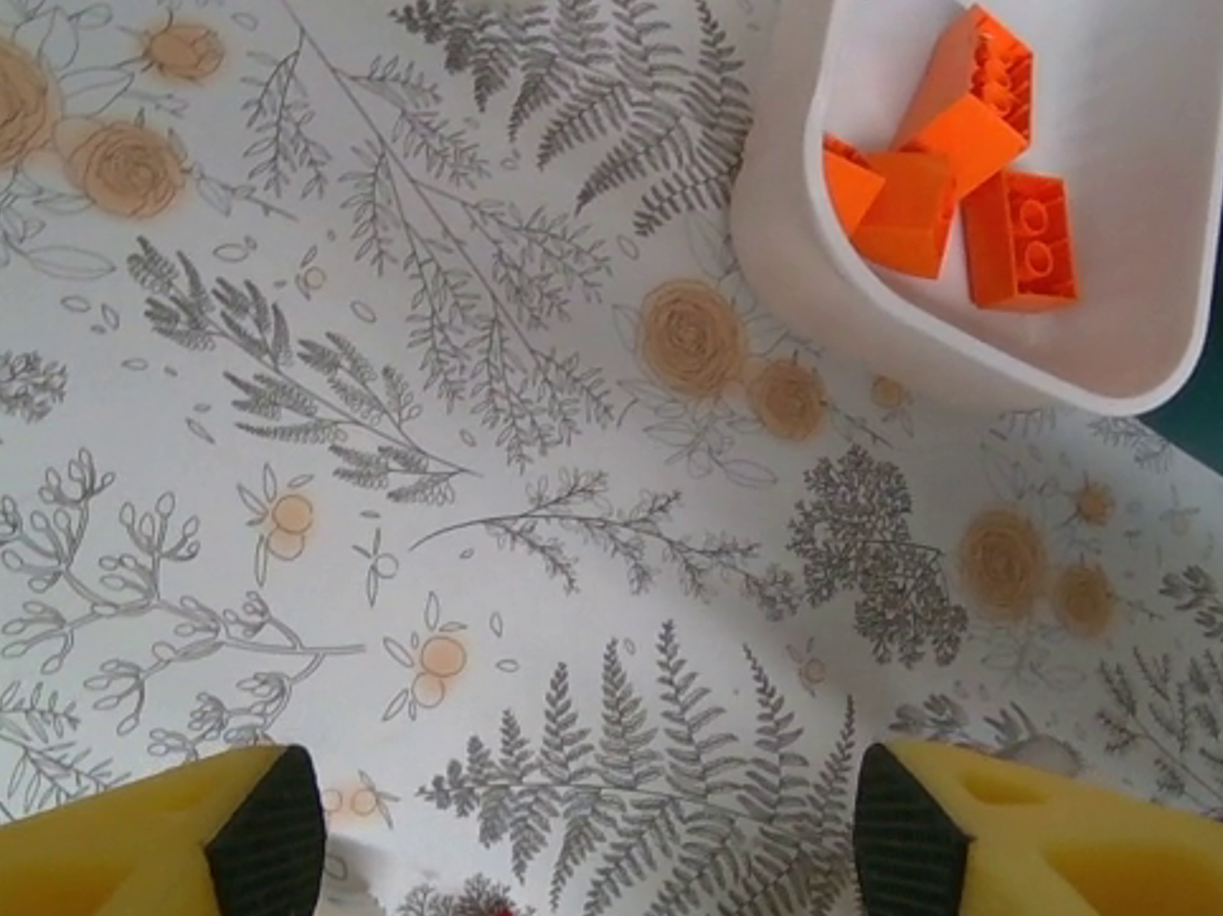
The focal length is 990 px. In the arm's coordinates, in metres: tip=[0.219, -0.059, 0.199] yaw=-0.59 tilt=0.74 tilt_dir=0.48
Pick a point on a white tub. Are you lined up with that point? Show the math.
White tub: at (803, 173)
Where the gripper would land if lowered vertically: (300, 676)
Error right in the picture ≈ 0.122 m
Error up in the picture ≈ 0.136 m
Picture right, in the arm's axes = (cos(yaw), sin(yaw)) = (cos(-0.59), sin(-0.59)) = (0.831, -0.556)
Picture up, in the arm's axes = (-sin(yaw), cos(yaw)) = (0.556, 0.831)
Move = error right * picture right + error up * picture up = 0.122 * (0.831, -0.556) + 0.136 * (0.556, 0.831) = (0.177, 0.045) m
New position = tip + move = (0.219, -0.059) + (0.177, 0.045) = (0.396, -0.014) m
Distance to move = sqrt(0.177^2 + 0.045^2) = 0.183 m
Lined up (within 0.02 m)? 0.183 >= 0.02, so no
